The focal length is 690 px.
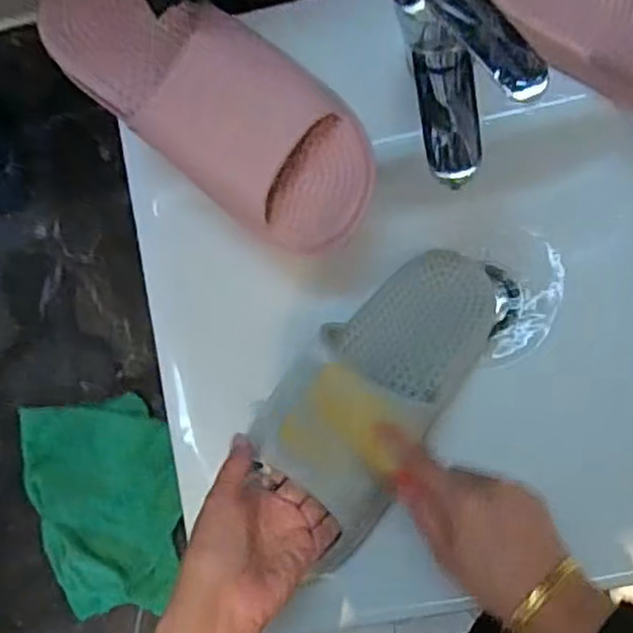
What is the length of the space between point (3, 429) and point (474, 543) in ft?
1.699

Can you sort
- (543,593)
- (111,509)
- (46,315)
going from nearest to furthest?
1. (543,593)
2. (111,509)
3. (46,315)

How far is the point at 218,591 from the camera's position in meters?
0.356

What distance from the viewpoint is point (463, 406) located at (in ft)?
1.719

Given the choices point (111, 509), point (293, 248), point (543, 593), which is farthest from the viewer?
point (111, 509)

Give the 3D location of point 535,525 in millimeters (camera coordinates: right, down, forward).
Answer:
(119, 113, 348)

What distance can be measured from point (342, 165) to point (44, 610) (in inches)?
19.36

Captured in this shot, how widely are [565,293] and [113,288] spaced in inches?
16.21

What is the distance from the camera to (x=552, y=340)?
507mm

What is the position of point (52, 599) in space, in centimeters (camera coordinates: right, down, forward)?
(-24.3, 26.6, 65.3)

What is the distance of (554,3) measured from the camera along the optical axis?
468mm

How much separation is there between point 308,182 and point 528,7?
0.182 meters

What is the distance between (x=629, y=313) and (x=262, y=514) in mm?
293

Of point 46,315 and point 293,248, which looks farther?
point 46,315

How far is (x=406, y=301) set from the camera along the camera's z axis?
0.528m

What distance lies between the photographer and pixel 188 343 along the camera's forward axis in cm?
53.1

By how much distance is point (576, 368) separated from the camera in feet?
1.616

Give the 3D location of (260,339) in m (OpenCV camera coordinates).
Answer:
(-0.041, 0.021, 0.549)

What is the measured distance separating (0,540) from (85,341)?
203 millimetres

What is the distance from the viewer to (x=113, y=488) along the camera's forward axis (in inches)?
24.88

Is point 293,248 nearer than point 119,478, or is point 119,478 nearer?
point 293,248

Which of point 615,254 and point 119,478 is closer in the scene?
point 615,254

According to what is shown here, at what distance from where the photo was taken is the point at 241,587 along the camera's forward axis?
0.362m
